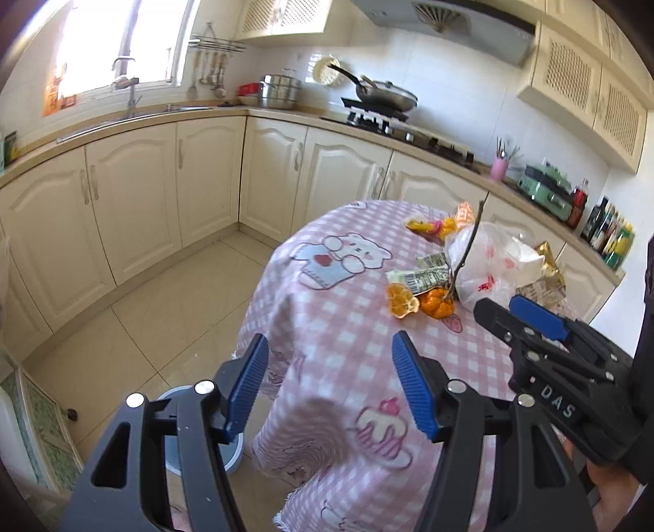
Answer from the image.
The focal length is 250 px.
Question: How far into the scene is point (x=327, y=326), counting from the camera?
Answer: 203 mm.

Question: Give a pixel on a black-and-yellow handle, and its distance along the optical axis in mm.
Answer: There isn't a black-and-yellow handle in this view.

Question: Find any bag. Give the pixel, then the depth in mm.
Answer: (x=487, y=262), 248 mm

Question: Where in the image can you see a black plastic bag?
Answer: I can't find the black plastic bag in this picture.

